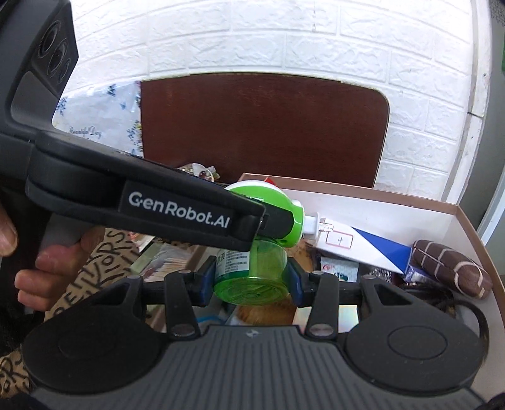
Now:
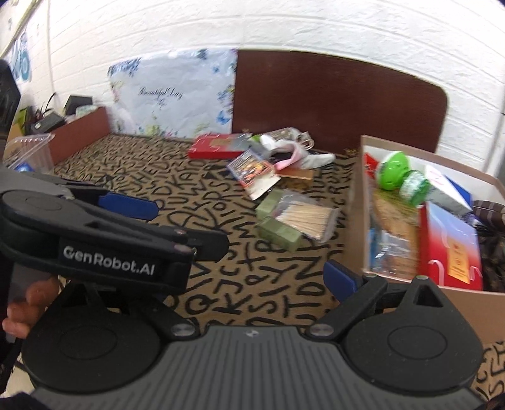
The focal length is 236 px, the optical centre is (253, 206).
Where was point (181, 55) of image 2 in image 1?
[96, 93]
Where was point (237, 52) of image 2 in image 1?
[140, 84]
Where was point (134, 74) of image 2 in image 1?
[63, 113]
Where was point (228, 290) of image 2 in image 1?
hidden
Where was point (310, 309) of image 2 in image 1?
hidden
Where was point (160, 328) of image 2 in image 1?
on the gripper
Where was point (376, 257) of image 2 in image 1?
hidden
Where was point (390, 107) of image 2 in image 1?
[309, 124]
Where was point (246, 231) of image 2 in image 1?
hidden
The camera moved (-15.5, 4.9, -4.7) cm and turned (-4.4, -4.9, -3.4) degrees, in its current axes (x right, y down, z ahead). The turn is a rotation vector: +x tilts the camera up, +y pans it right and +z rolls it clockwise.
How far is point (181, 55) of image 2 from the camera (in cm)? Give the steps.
Match in image 1: (96, 93)
Lens distortion: too large to triangulate
Depth by eye ≈ 50.2 cm
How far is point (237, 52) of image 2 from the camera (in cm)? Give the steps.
Match in image 1: (140, 84)
Lens distortion: too large to triangulate
Depth by eye ≈ 46.2 cm
